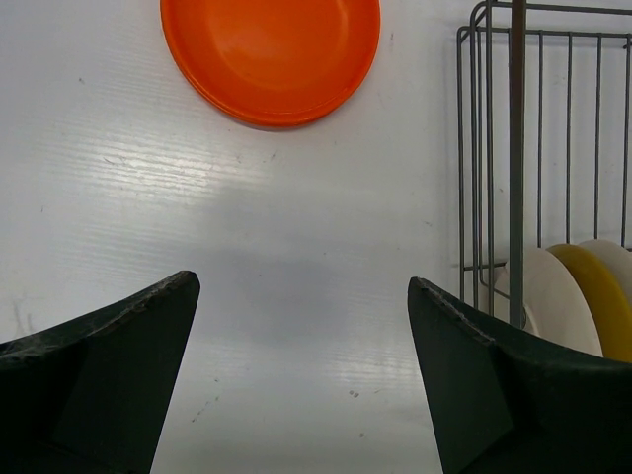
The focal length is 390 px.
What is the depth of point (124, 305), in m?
0.107
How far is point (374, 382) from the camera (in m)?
0.337
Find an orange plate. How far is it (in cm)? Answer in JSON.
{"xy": [277, 63], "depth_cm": 28.4}
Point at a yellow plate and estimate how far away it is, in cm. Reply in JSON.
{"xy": [606, 300], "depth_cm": 23.5}
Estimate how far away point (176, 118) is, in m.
0.278
